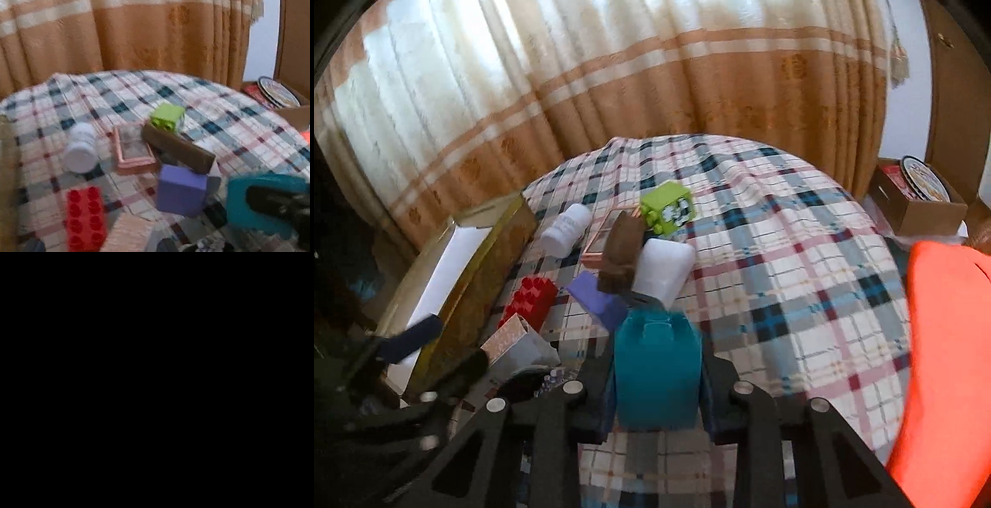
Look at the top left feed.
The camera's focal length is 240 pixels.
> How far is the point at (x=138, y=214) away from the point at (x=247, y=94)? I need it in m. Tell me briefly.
approx 0.94 metres
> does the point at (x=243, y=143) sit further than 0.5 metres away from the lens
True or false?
false
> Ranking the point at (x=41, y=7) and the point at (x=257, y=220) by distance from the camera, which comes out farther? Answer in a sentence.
The point at (x=41, y=7) is the more distant one.
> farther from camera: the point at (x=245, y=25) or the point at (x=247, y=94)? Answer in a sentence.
It would be the point at (x=247, y=94).
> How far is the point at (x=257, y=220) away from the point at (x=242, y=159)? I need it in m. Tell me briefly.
Roughly 0.11 metres in a straight line.
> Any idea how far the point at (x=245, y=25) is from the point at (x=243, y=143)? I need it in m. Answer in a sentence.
I'd say 0.71 metres.
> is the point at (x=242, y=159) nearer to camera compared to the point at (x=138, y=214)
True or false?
false
